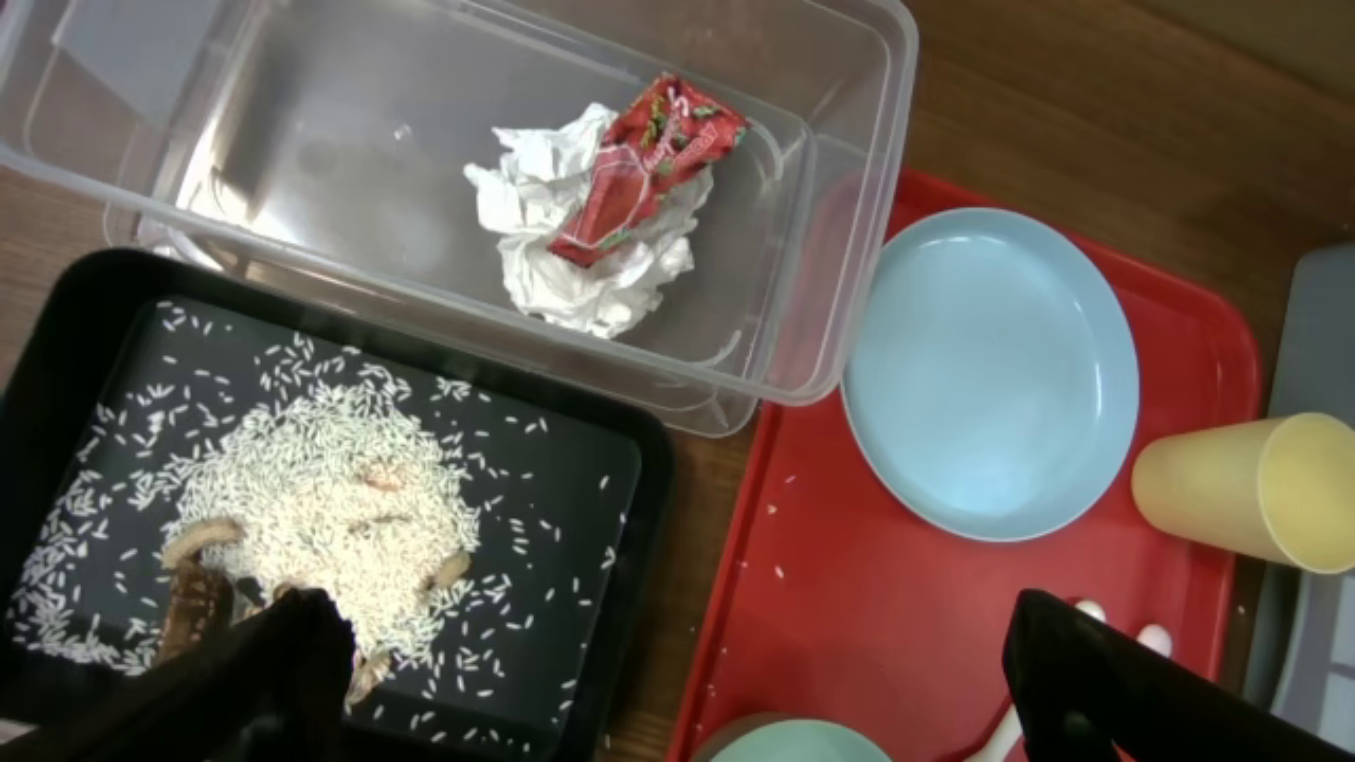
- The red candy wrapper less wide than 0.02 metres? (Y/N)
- N
